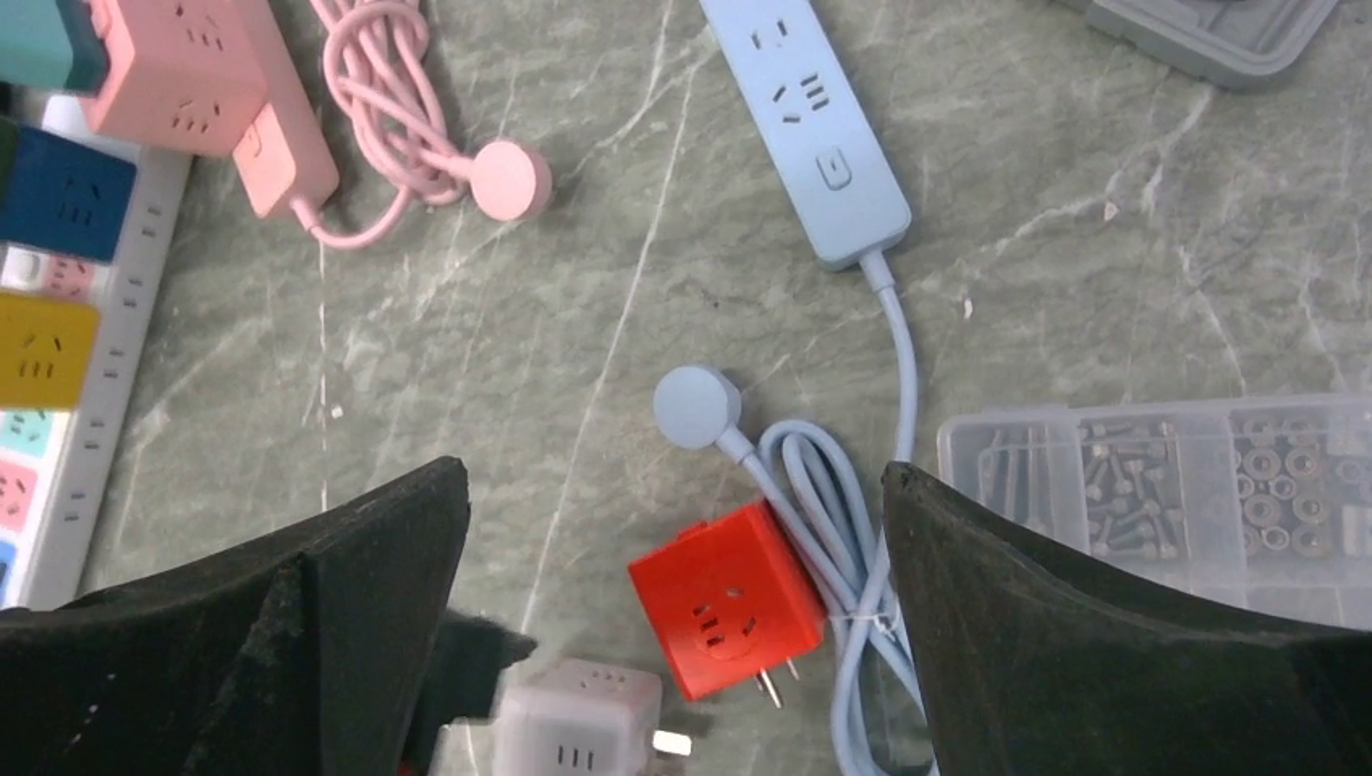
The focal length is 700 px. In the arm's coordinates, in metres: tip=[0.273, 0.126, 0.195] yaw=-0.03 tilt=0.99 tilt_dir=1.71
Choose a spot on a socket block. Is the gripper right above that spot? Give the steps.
Socket block: at (178, 101)
Spot straight below the gripper: (779, 462)
Error right in the picture ≈ -0.280 m
Error up in the picture ≈ 0.172 m
Picture right, in the arm's axes = (cos(yaw), sin(yaw)) = (cos(-0.03), sin(-0.03)) = (1.000, -0.030)
Picture up, in the arm's axes = (-sin(yaw), cos(yaw)) = (0.030, 1.000)
Move = error right × picture right + error up × picture up = -0.280 × (1.000, -0.030) + 0.172 × (0.030, 1.000) = (-0.275, 0.180) m
Target = tip + move = (0.273, 0.126) + (-0.275, 0.180) = (-0.002, 0.306) m
Distance to move = √((-0.275)² + 0.180²) = 0.329 m
Lined up (within 0.02 m)? 0.329 ≥ 0.02, so no
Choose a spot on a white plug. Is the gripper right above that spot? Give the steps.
White plug: at (578, 718)
Spot straight below the gripper: (779, 462)
Error right in the picture ≈ -0.077 m
Error up in the picture ≈ -0.103 m
Picture right, in the arm's axes = (cos(yaw), sin(yaw)) = (cos(-0.03), sin(-0.03)) = (1.000, -0.030)
Picture up, in the arm's axes = (-sin(yaw), cos(yaw)) = (0.030, 1.000)
Move = error right × picture right + error up × picture up = -0.077 × (1.000, -0.030) + (-0.103) × (0.030, 1.000) = (-0.080, -0.101) m
Target = tip + move = (0.273, 0.126) + (-0.080, -0.101) = (0.193, 0.025) m
Distance to move = √((-0.080)² + (-0.101)²) = 0.129 m
Lined up (within 0.02 m)? 0.129 ≥ 0.02, so no
